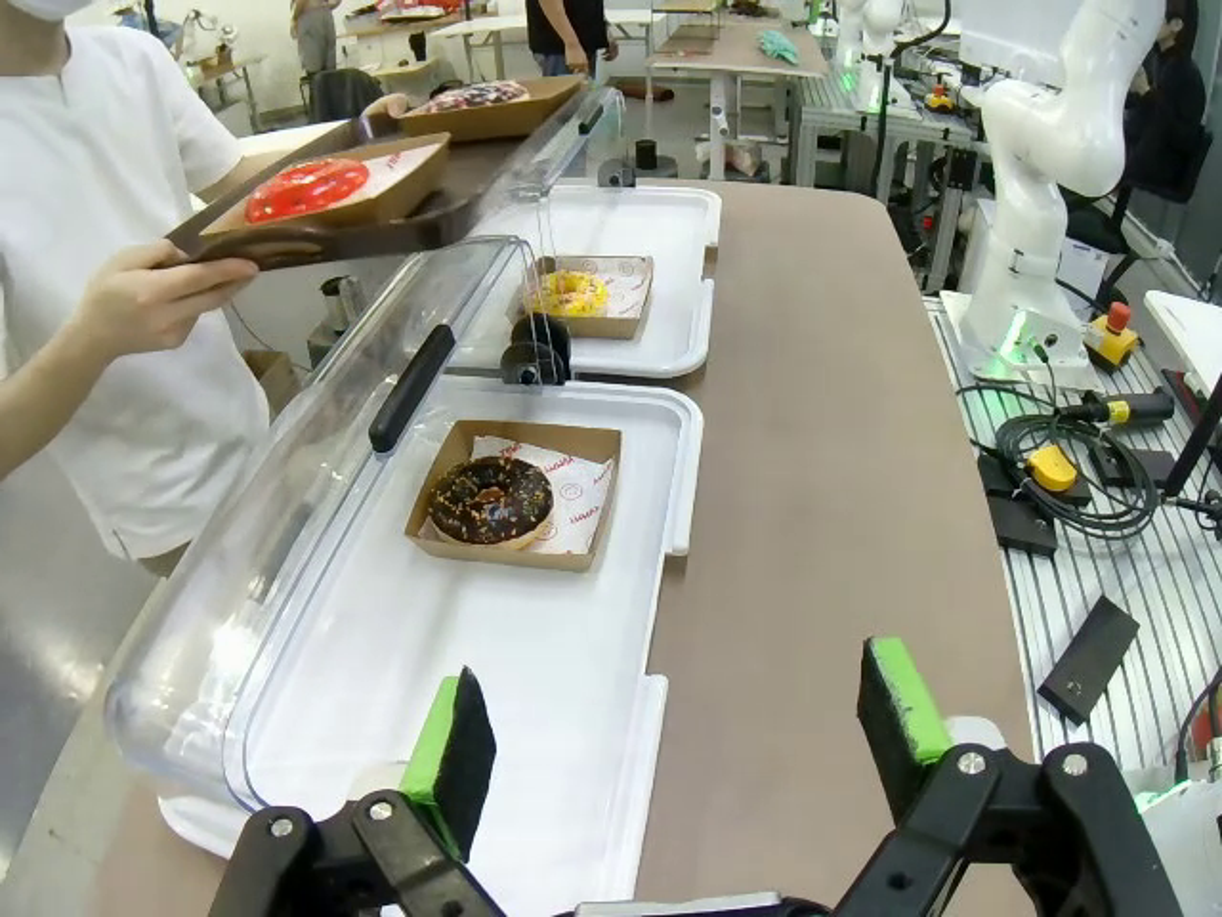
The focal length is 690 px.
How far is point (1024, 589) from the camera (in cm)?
62.8
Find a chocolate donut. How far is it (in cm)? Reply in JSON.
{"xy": [489, 501], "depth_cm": 51.0}
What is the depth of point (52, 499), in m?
1.820
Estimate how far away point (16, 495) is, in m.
1.842
